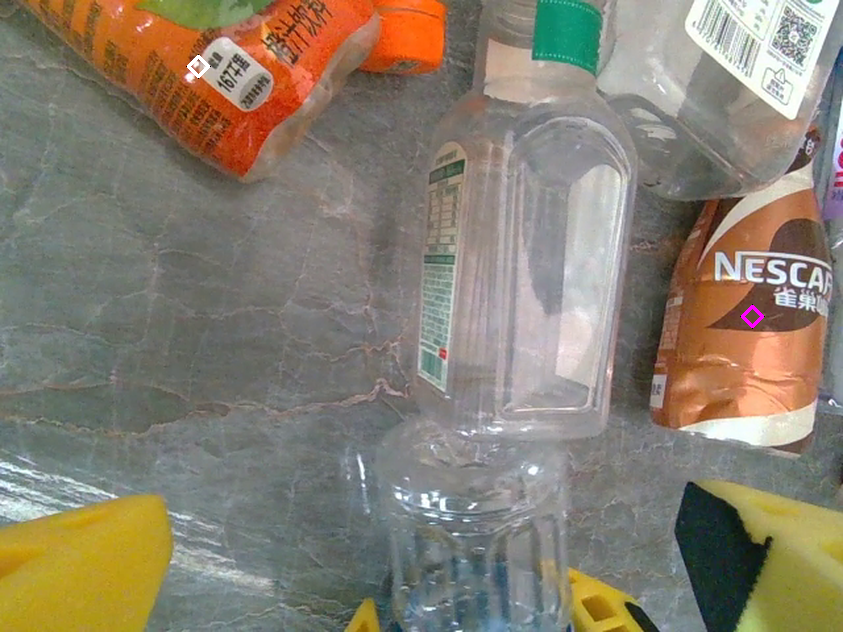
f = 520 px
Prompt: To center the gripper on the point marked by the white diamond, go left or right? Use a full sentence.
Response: With respect to the fingers, the point marked by the white diamond is located on the left.

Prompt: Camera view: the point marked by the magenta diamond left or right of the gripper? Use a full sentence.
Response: With respect to the fingers, the point marked by the magenta diamond is located on the right.

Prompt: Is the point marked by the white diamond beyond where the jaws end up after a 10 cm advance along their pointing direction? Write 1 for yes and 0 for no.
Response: 0

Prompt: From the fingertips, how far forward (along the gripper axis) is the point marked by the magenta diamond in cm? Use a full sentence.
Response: Depth-wise, along the approach, the point marked by the magenta diamond lies in front of the fingers by 10.8 cm.

